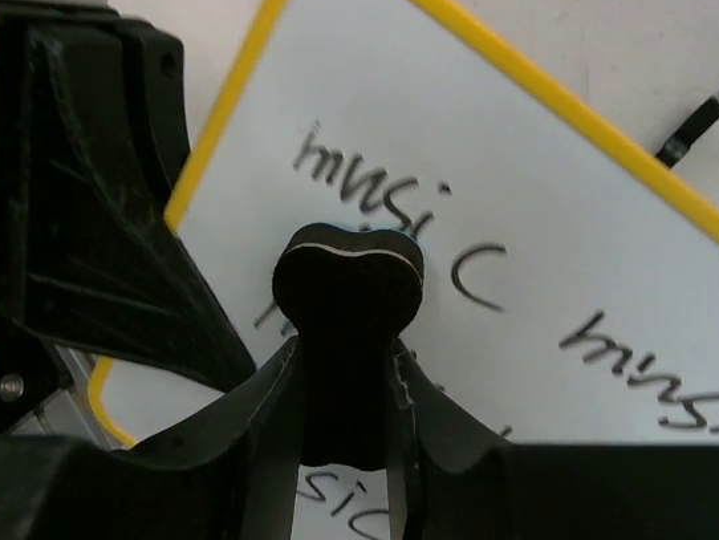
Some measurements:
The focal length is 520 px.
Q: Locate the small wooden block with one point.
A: This photo doesn't show any small wooden block.
Q: Along the camera's optical axis, how much farther is the spot at (557, 68) than the spot at (600, 407)?
A: ~22.2 cm
Q: How far is the spot at (328, 471) from where the picture was taken?
A: ~18.5 cm
